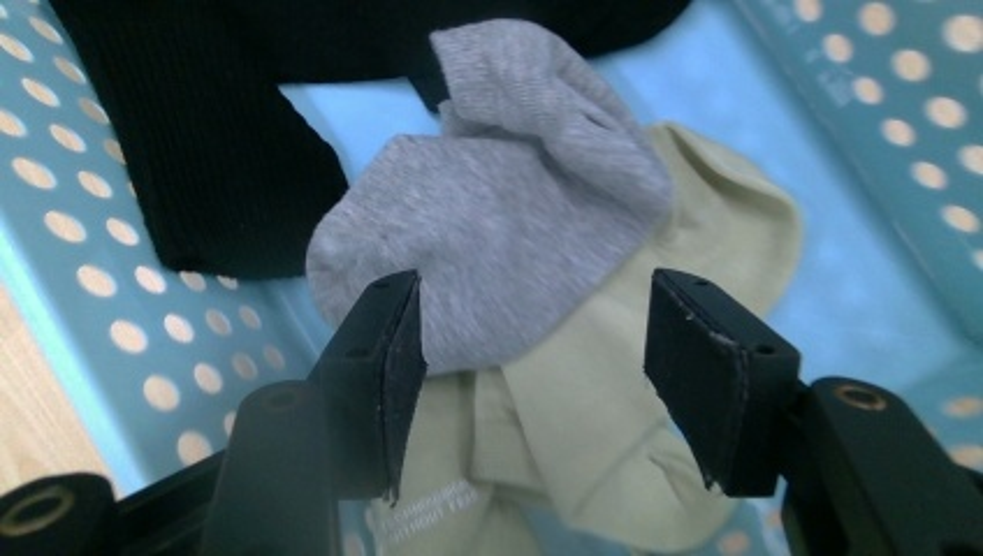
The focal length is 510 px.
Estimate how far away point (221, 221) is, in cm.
15.0
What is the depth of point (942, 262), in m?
0.154
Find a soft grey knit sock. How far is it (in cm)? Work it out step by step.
Position in the image: (511, 205)
Opposite edges: (388, 145), (605, 275)
Size in pixels = √((605 − 388)² + (275 − 145)²) = 253 px
True size ≈ 8.0 cm
Depth = focal length × true size / size in pixels = 510 × 8.0 / 253 = 16.1 cm
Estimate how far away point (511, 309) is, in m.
0.154
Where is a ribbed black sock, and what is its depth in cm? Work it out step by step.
Position in the image: (237, 177)
Opposite edges: (125, 158), (279, 94)
Size in pixels = √((279 − 125)² + (158 − 94)²) = 167 px
True size ≈ 5.1 cm
Depth = focal length × true size / size in pixels = 510 × 5.1 / 167 = 15.6 cm
